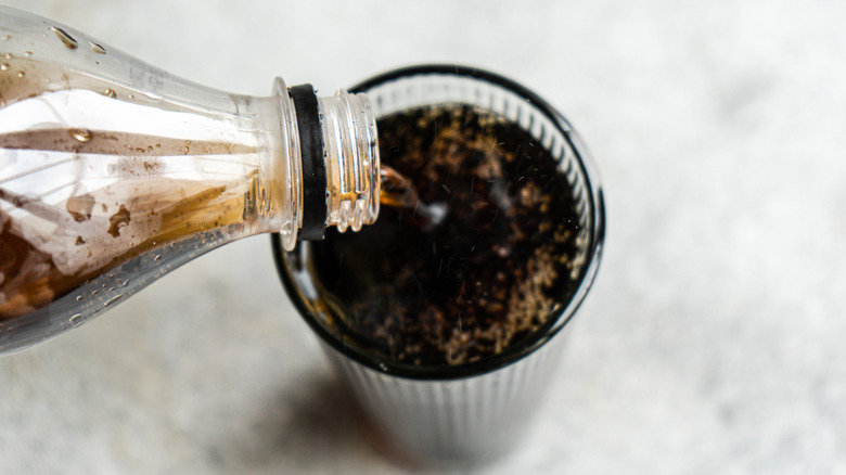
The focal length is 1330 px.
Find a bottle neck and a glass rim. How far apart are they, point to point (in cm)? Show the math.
Bottle neck: at (322, 163), depth ≈ 25.5 cm
Glass rim: at (554, 315), depth ≈ 28.1 cm
Difference in the image plane ≈ 5.6 cm
Depth difference = 28.1 − 25.5 = 2.6 cm
Total distance = √(difference in the image plane² + depth difference²) = √(5.6² + 2.6²) = 6.2 cm
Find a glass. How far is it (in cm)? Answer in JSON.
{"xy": [500, 377], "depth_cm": 28.7}
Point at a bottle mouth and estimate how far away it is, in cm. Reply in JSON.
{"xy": [349, 159], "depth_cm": 26.0}
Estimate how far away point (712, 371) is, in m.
0.365
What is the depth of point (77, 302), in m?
0.257
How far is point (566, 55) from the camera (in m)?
0.402
